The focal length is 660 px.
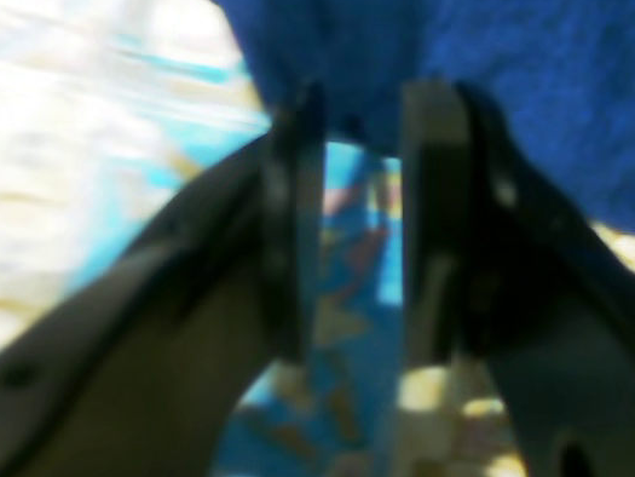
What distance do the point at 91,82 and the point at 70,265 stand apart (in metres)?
0.05

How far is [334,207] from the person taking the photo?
6.47 inches

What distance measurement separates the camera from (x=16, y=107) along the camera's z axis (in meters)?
0.17

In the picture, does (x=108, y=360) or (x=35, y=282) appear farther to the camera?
(x=35, y=282)

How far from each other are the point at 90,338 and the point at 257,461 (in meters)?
0.12

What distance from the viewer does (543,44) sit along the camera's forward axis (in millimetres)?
131

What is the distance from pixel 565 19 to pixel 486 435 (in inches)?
3.98

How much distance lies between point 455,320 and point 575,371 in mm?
27

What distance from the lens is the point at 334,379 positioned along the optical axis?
169mm

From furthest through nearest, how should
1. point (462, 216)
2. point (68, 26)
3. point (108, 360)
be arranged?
point (68, 26), point (462, 216), point (108, 360)

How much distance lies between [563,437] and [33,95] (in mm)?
152

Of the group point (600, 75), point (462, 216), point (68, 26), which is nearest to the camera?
point (462, 216)

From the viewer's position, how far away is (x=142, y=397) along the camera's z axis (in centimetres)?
7.1

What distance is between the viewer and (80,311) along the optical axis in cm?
7.2

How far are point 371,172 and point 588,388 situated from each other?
3.87 inches

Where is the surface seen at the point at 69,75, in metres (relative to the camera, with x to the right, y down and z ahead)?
(-0.063, -0.042, 0.171)

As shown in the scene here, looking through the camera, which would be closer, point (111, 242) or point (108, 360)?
point (108, 360)

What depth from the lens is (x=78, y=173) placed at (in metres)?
0.17

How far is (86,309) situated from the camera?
7.3 centimetres

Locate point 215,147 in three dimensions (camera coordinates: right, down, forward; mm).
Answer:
(-25, -23, 168)

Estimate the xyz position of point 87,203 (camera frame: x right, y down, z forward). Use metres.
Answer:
(-0.058, -0.009, 0.173)

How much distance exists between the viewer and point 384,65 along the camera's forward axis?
14.2 cm

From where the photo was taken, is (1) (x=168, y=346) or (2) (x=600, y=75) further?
(2) (x=600, y=75)
